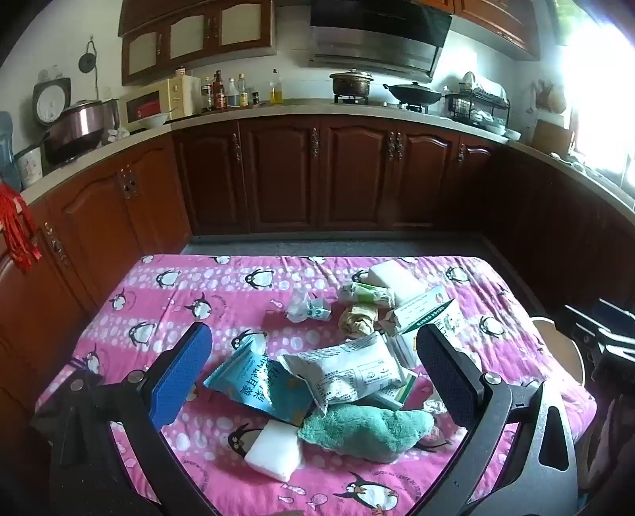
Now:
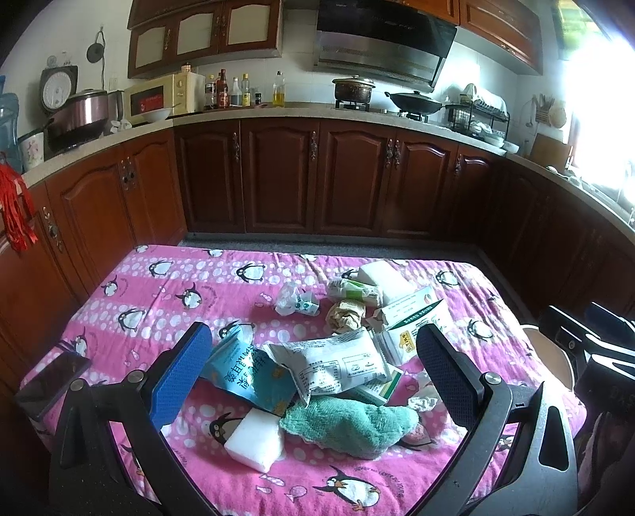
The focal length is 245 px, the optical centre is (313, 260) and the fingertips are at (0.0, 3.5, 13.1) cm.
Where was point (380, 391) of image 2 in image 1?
[395, 396]
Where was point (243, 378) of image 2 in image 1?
[259, 390]
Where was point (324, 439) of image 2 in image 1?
[342, 447]
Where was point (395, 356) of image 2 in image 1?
[409, 359]
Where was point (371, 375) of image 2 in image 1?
[386, 381]
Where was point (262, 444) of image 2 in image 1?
[281, 455]
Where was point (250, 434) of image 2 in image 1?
[269, 445]
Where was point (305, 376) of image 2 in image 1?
[322, 387]
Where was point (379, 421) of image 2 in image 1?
[395, 427]
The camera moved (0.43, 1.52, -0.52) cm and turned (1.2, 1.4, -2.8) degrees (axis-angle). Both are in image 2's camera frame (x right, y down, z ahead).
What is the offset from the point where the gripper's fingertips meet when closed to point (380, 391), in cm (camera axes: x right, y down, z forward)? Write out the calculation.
Match in image 1: (395, 396)
Lens distortion: too large to triangulate
Depth by eye: about 23.5 cm
Right of the camera: about 7.3 cm
Down from the camera: about 14.5 cm
Offset = (right, down, depth) - fingertips = (7.3, 14.5, 23.5) - (0.0, 3.5, 13.1) = (7.3, 11.0, 10.4) cm
Would closing now pinch that exact spot? no
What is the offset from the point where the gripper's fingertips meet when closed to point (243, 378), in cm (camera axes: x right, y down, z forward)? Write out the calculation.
Match in image 1: (259, 390)
Lens distortion: too large to triangulate
Depth by eye: about 22.6 cm
Right of the camera: about -7.3 cm
Down from the camera: about 12.3 cm
Offset = (right, down, depth) - fingertips = (-7.3, 12.3, 22.6) - (0.0, 3.5, 13.1) = (-7.3, 8.8, 9.5) cm
Would closing now pinch that exact spot? no
